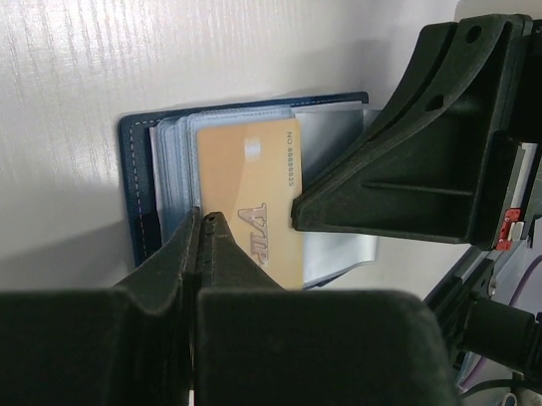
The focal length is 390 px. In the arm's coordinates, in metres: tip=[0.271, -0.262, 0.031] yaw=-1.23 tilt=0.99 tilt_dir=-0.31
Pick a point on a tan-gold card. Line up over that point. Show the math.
Tan-gold card: at (248, 161)
Going straight down, the gripper lands at: (183, 213)
Error right in the picture ≈ 0.020 m
Error up in the picture ≈ 0.021 m
Picture right, in the arm's axes = (cos(yaw), sin(yaw)) = (cos(-1.23), sin(-1.23)) = (0.334, -0.942)
Picture up, in the arm's axes = (-sin(yaw), cos(yaw)) = (0.942, 0.334)
Move = error right × picture right + error up × picture up = 0.020 × (0.334, -0.942) + 0.021 × (0.942, 0.334) = (0.026, -0.012) m
Goal = tip + move = (0.271, -0.262) + (0.026, -0.012) = (0.297, -0.274) m
Distance to move = √(0.026² + (-0.012)²) = 0.029 m
Lined up before the move (within 0.02 m)? 0.029 ≥ 0.02, so no
